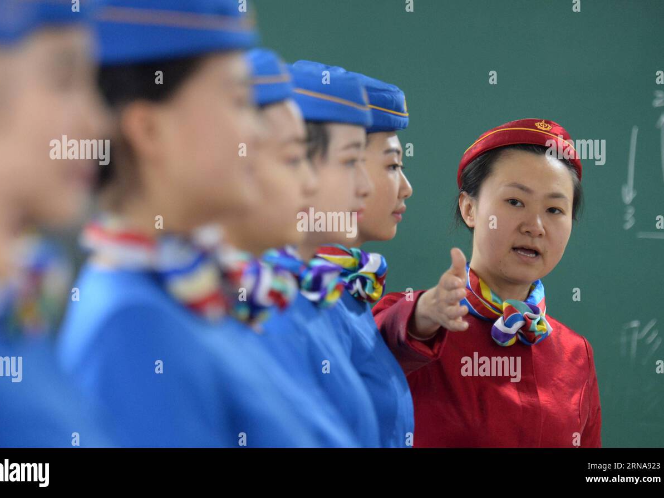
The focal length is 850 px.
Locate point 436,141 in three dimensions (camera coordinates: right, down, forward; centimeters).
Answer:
(28, -29, 228)

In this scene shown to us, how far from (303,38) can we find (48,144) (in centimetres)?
145

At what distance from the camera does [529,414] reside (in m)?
1.68

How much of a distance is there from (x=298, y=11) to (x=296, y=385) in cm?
128

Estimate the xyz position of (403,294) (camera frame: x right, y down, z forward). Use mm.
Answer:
(154, 97, 1822)

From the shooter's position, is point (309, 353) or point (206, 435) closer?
point (206, 435)

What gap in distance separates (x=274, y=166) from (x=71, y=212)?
1.20 ft

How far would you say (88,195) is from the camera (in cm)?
89

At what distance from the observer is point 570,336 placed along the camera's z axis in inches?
73.8

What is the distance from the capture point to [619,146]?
2.42 metres

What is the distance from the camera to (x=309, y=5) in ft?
6.94

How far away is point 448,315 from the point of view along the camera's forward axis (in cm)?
148

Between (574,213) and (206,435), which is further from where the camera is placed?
(574,213)

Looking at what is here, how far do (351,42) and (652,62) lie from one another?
3.00 feet

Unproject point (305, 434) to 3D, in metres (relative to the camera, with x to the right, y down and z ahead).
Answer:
(-0.03, 0.22, 1.02)

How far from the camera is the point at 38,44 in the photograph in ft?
2.48

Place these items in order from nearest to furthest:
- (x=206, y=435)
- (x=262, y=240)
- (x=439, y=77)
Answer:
(x=206, y=435)
(x=262, y=240)
(x=439, y=77)

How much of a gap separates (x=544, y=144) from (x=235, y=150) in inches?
40.0

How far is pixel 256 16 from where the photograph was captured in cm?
210

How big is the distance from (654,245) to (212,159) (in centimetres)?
189

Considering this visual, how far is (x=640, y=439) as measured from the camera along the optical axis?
2525 mm

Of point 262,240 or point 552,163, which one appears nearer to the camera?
point 262,240
